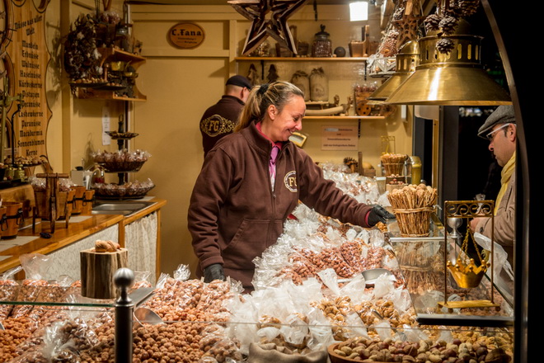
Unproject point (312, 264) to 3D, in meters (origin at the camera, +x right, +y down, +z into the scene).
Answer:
(0.19, 0.38, 2.97)

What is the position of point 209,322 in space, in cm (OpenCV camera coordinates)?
(-16, 37, 170)

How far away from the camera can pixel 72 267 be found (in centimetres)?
415

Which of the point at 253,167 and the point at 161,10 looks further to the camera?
the point at 161,10

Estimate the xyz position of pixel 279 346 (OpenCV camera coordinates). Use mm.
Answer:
(18, 422, 1653)

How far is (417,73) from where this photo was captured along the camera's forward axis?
6.63ft

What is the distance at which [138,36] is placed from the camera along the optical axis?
24.2 ft

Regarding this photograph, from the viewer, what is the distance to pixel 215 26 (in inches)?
290

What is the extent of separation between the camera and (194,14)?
731 cm

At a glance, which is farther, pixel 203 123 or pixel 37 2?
pixel 203 123

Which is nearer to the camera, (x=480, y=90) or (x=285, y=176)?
(x=480, y=90)

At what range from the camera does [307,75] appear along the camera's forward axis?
7211mm

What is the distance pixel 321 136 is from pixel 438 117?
2.69m

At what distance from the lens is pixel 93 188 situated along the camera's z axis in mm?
5957

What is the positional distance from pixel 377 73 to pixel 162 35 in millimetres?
4053

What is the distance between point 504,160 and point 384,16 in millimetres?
2319

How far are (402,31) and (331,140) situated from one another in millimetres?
4044

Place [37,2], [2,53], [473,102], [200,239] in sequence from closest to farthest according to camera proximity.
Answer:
1. [473,102]
2. [200,239]
3. [2,53]
4. [37,2]

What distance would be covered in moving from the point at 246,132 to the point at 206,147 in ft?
9.14

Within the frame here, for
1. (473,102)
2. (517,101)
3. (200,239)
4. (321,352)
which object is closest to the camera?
(517,101)

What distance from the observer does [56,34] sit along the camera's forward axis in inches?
216

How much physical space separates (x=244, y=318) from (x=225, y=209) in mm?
1546

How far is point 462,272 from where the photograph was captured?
181 cm
